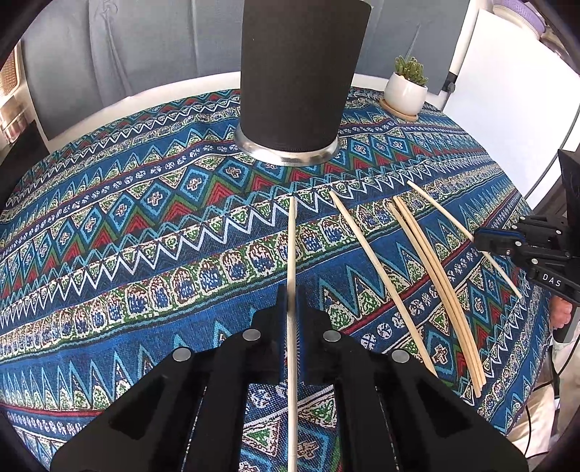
Checking: how far is the spot at pixel x=360, y=102 from my camera right now (inches)? -> About 12.7 inches.
The spot at pixel x=217, y=366 is how far from the camera (inches)? -> About 2.4 inches.
In this image, is the spot at pixel x=161, y=389 over 1 inch away from the camera? -> Yep.
Of the two, the spot at pixel x=208, y=121 and the spot at pixel x=269, y=237, which one is farther back? -> The spot at pixel x=208, y=121.
Distance of the spot at pixel x=120, y=126 from the lens (inches)? -> About 8.9 inches.
How far does the spot at pixel x=450, y=166 lie from the point of view of this shot (inches)? -> About 10.2 inches.
